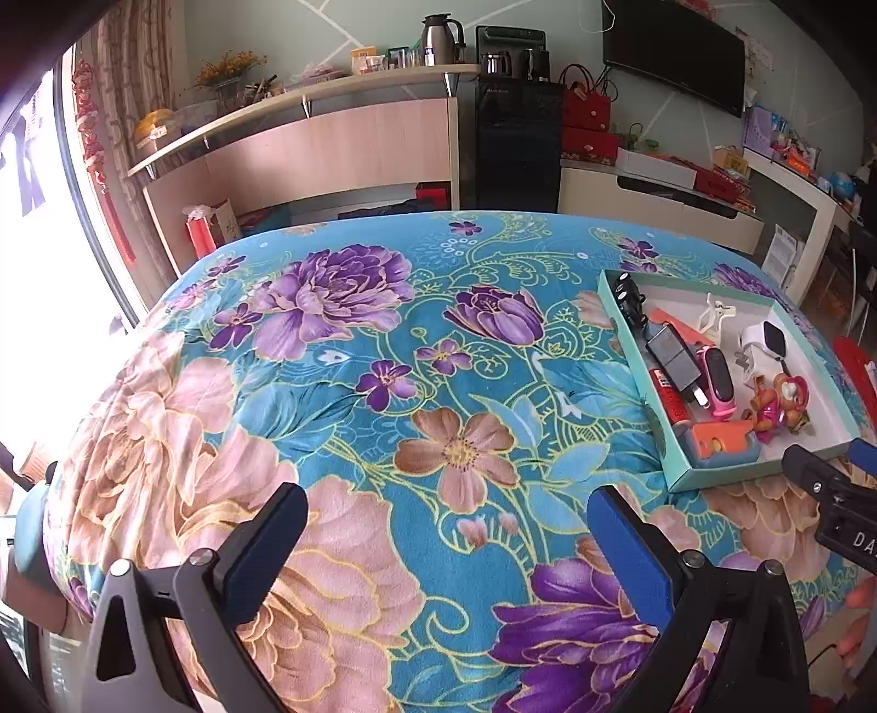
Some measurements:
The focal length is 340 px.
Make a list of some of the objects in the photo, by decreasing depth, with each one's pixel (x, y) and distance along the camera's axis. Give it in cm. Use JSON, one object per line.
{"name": "white plastic clip", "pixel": [709, 324], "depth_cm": 24.6}
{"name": "red tube", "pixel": [677, 411], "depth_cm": 19.3}

